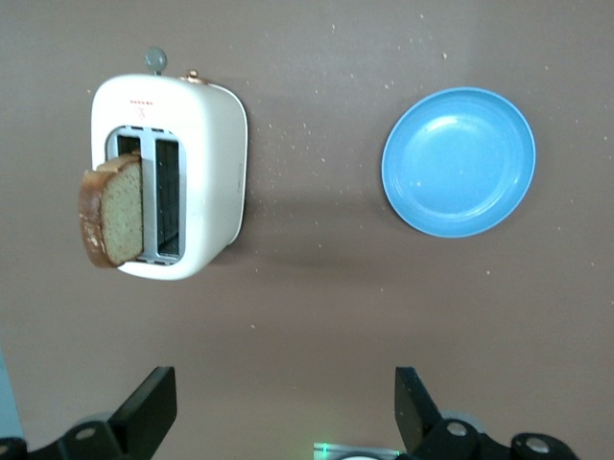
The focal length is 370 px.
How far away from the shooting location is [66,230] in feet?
1.945

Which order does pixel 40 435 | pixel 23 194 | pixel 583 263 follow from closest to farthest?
pixel 583 263, pixel 23 194, pixel 40 435

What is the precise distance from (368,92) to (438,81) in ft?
0.301

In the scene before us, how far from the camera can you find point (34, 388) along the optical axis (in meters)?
0.695

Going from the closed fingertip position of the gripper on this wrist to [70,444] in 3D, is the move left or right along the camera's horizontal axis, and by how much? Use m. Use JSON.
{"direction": "left", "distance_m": 0.054}

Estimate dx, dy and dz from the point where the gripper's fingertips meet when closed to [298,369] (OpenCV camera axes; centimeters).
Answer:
(-0.9, 16.9, 46.9)

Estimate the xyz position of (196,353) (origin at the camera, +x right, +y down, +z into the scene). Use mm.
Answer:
(-198, 207, 642)

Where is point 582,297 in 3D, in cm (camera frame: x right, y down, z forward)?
(41.1, 9.6, 55.5)

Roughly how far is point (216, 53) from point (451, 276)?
1.523ft

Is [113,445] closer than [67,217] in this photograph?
Yes

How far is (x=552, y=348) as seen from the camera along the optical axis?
22.98 inches

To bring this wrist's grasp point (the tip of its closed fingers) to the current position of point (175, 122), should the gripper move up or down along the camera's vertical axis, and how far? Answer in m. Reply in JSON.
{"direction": "up", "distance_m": 0.174}

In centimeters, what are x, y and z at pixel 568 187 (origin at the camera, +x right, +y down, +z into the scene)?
(35.8, -6.5, 51.1)

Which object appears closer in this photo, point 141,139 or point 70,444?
point 70,444

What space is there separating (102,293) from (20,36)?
0.393 metres

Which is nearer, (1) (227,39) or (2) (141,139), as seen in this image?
(2) (141,139)

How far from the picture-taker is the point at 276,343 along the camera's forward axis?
623 mm

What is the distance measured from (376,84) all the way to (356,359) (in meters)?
0.428

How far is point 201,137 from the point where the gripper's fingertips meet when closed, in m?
0.284

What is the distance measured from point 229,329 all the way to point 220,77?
15.44 inches

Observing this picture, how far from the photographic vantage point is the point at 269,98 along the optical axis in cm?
50.9

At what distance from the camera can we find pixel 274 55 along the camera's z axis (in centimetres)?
49.3

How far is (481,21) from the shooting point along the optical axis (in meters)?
0.462

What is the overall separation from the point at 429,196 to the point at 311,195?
16.8 centimetres

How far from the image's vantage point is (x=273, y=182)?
54.3 cm

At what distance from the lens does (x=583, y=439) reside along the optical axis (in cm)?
62.7

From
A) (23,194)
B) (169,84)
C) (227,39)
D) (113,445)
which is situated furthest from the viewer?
(23,194)
